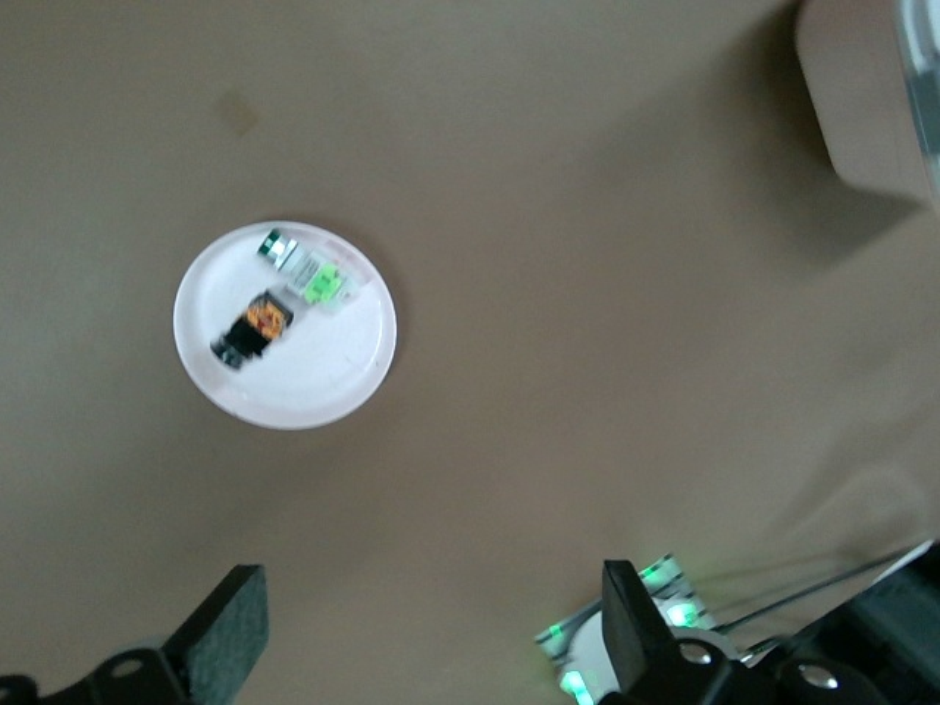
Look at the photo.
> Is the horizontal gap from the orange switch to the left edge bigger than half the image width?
no
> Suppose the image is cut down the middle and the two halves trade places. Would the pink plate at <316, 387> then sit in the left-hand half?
no
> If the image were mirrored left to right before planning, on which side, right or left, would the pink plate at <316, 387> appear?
right
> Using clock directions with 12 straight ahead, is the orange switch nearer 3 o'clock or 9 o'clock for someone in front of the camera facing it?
3 o'clock
